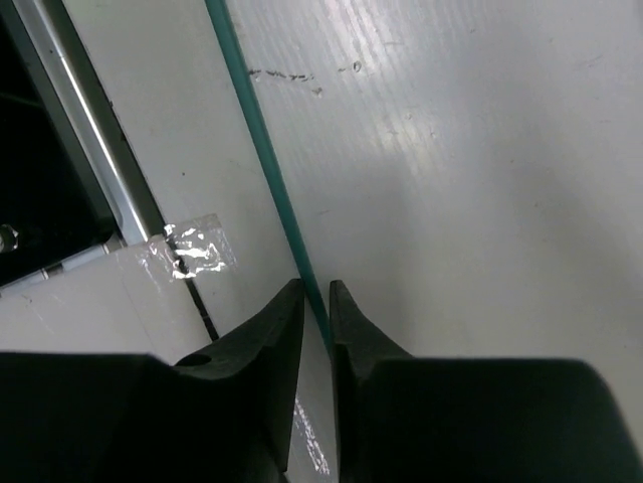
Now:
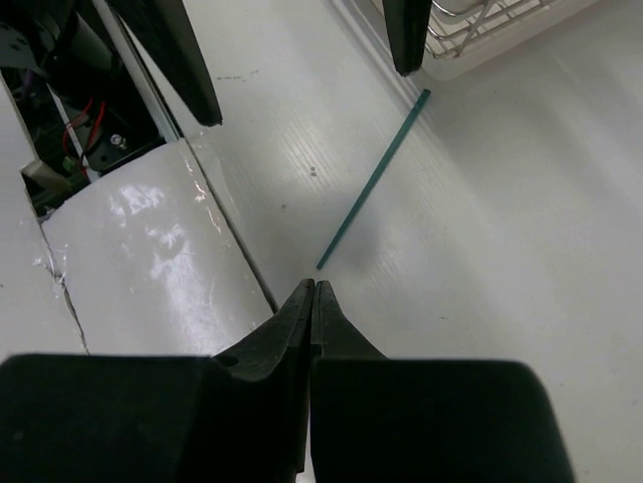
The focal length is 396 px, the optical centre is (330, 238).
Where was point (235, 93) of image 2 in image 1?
[292, 125]
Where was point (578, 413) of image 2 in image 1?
out of view
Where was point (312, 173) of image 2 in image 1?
hidden
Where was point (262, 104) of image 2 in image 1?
[360, 171]
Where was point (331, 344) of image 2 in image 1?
on the gripper
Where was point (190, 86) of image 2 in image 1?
moved
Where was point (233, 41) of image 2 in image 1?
out of view
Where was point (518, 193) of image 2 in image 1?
out of view
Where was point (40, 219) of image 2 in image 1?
out of view
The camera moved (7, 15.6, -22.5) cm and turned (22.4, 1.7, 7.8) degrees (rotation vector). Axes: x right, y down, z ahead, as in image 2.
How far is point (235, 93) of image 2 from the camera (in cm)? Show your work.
Same point in image 1: (292, 125)
Lens distortion: small
Corrected for the turn = (292, 125) rotated by (-22.4, -1.7, -7.8) degrees = (277, 289)
Disparity in y = 289 - 93 = 196 px
Pixels from centre = 289 - 238 = 51 px
Depth = (focal length * move down - pixels from centre * move ahead) / disparity = (396 * 15.6 - 51 * (-22.5)) / 196 = (6177.6 - (-1147.5)) / 196 = 7325.1 / 196 = 37.4 cm
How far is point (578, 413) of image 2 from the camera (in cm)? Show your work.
Same point in image 1: out of view, so can't triangulate
Depth by eye ~ 29.2 cm
